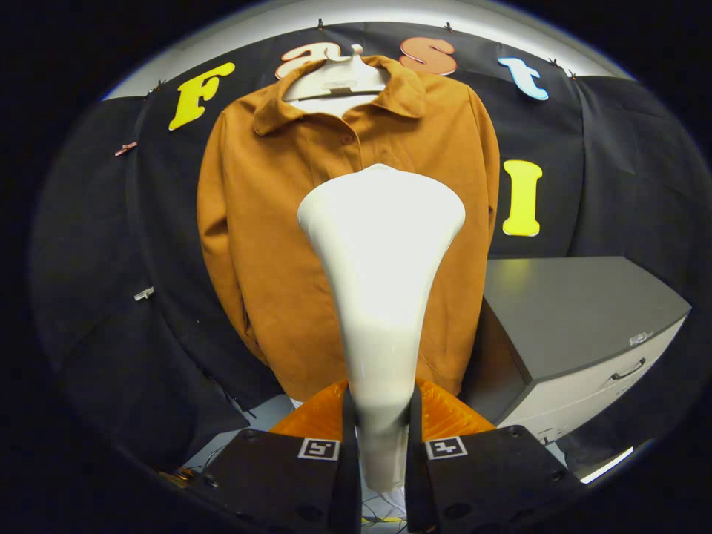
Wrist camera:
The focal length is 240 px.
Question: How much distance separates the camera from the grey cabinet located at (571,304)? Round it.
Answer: About 0.25 metres

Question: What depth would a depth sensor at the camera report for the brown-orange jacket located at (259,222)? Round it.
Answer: About 0.30 metres

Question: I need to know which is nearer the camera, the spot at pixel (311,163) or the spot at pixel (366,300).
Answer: The spot at pixel (366,300)

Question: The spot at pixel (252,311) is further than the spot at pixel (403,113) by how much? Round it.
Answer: About 0.11 metres

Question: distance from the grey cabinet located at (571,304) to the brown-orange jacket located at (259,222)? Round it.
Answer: About 0.46 metres

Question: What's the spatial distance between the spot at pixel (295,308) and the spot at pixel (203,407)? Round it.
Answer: About 1.28 metres

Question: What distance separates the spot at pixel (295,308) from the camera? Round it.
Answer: About 0.34 metres

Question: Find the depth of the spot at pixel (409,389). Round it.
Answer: About 0.11 metres

